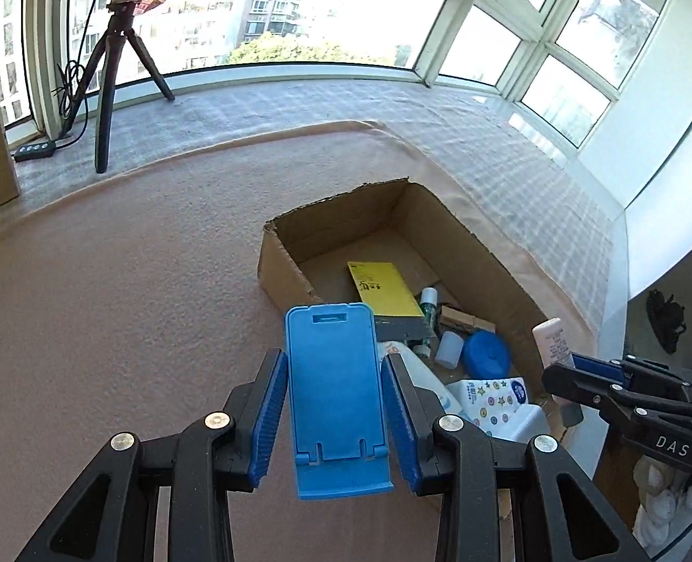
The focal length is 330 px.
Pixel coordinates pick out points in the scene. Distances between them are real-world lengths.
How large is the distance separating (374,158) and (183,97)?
0.312m

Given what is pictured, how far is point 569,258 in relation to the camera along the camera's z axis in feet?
1.574

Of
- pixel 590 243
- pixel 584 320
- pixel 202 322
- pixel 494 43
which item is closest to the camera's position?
pixel 202 322

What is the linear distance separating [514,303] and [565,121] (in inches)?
55.23

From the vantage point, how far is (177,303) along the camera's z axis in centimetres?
22.4

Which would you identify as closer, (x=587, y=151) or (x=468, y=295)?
(x=468, y=295)

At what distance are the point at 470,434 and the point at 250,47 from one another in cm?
63.5

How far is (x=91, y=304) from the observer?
0.642ft

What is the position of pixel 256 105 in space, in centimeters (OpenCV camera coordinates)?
(-13.6, -27.0, 43.6)

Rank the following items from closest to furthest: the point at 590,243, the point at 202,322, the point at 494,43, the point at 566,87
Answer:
1. the point at 202,322
2. the point at 590,243
3. the point at 494,43
4. the point at 566,87

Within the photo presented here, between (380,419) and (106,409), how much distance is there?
182 millimetres

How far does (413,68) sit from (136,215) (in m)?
0.857

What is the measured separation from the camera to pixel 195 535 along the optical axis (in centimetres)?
4.1

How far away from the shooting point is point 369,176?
1.301 feet

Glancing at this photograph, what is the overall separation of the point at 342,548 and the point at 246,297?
0.200m

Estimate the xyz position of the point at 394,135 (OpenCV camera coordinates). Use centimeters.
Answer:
(7.9, -23.3, 48.1)

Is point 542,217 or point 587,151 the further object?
point 587,151

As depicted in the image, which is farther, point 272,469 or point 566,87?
point 566,87

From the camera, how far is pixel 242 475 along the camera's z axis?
0.065m

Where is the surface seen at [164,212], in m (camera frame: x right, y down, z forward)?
(-0.171, -0.064, 0.267)

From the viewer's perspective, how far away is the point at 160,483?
62mm

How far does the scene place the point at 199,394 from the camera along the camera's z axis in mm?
193

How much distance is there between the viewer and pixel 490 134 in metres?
0.712
